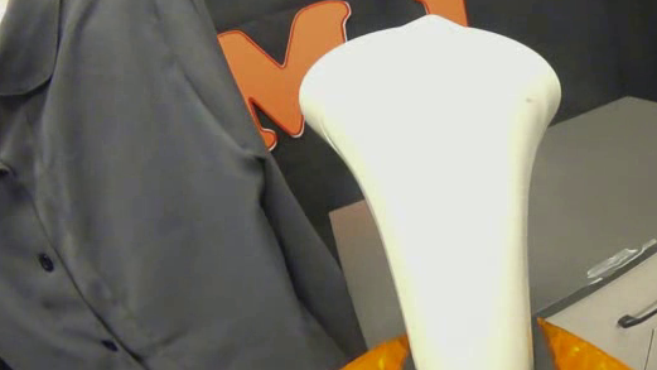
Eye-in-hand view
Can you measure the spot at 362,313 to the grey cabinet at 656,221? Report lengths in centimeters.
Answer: 30.8
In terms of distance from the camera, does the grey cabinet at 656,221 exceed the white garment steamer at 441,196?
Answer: Yes
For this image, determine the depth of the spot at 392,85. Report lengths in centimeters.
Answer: 11.9
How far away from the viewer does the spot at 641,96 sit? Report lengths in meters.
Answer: 1.023
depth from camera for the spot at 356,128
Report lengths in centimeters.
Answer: 12.5
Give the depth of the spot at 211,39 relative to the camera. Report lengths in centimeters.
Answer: 30.2
